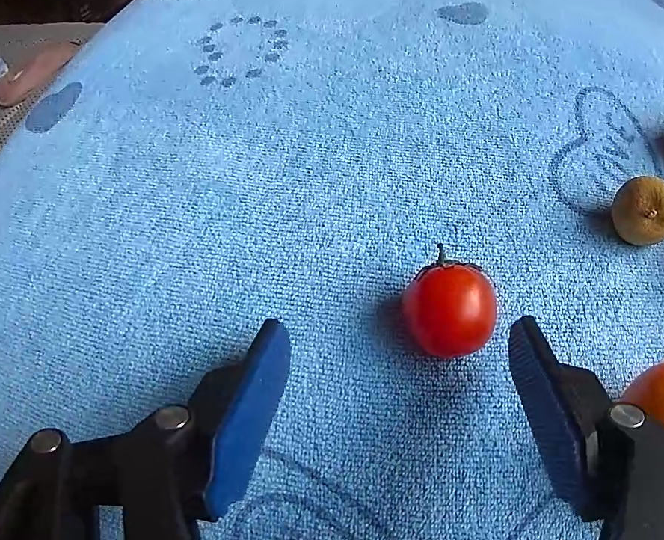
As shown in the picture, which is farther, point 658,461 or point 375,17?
point 375,17

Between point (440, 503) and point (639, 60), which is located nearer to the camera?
point (440, 503)

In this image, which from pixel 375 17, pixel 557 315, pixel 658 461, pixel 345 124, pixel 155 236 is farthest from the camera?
pixel 375 17

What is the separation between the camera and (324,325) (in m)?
0.139

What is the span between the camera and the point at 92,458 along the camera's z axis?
73 mm

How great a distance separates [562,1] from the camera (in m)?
0.240

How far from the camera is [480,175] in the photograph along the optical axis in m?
0.165

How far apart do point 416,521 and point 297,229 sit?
0.100 m

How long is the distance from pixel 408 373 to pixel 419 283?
28 mm

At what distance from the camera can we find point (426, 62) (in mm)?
201

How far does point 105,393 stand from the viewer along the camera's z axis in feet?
0.420

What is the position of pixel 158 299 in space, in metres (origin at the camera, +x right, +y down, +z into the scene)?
(-0.057, 0.011, 0.145)

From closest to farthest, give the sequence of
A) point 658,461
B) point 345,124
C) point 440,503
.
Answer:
point 658,461 → point 440,503 → point 345,124

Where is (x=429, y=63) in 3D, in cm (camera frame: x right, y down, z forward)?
(4.5, -9.8, 20.0)

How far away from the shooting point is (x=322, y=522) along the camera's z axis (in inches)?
4.33

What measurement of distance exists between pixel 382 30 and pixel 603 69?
0.123 m

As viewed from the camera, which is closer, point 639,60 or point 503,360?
point 503,360

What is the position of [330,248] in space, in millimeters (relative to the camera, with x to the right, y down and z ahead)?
(-1, -7, 152)

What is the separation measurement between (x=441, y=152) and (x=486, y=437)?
0.109 meters

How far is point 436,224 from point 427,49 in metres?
0.108

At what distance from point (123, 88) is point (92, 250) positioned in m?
0.094

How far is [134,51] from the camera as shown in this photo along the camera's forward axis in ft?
0.711

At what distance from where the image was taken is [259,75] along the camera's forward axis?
200mm
